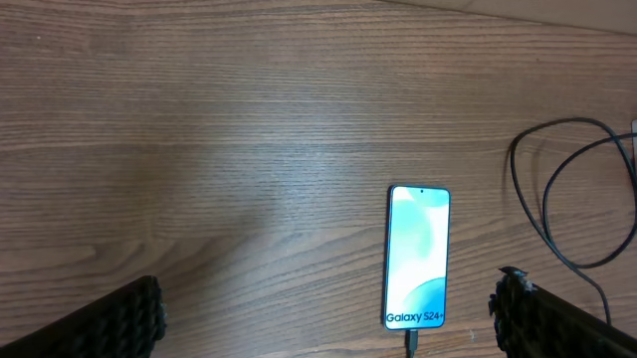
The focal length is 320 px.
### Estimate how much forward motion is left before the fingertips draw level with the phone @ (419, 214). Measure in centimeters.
23.5

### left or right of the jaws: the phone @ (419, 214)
right

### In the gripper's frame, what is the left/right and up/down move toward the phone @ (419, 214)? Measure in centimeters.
right: 11.1, down: 12.0

